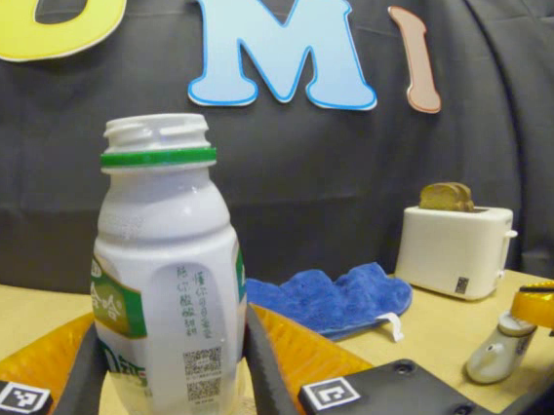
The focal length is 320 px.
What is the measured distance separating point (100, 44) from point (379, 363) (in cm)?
69.5

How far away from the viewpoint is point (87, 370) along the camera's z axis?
7.8cm

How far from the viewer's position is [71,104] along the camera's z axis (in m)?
0.407

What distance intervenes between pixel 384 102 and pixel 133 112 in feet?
1.723

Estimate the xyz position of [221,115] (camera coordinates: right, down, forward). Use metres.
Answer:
(-0.088, -0.176, 0.498)

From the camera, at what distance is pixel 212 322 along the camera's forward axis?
0.308ft

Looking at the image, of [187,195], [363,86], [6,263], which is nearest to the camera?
[187,195]

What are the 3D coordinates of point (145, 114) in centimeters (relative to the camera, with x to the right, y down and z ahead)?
(-20.8, -17.3, 45.3)

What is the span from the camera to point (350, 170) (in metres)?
0.613

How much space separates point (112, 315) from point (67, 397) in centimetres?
3.6

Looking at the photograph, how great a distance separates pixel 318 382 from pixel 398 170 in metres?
0.652

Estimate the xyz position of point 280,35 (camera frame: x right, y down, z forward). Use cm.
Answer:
(3.3, -37.4, 53.0)

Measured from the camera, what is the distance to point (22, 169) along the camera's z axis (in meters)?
0.389

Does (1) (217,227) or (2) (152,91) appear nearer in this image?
(1) (217,227)

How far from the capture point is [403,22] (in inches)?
25.64

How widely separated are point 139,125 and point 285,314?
0.387 meters

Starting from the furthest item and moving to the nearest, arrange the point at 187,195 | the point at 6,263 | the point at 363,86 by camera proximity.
the point at 363,86 → the point at 6,263 → the point at 187,195

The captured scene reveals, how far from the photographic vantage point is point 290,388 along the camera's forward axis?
0.269 feet

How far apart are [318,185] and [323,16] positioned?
0.421 m

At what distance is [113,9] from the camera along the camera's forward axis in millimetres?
403

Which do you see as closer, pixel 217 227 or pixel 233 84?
pixel 217 227

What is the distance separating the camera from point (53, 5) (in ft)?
1.174
